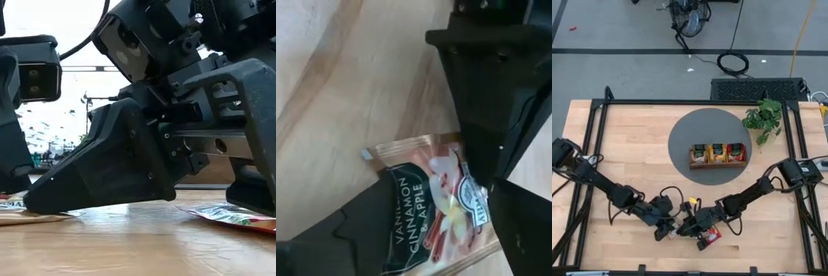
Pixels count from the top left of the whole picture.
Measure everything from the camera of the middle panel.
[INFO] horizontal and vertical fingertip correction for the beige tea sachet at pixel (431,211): left: 0.4 cm / down: 0.4 cm
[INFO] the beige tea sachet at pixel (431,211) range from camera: 9.8 cm
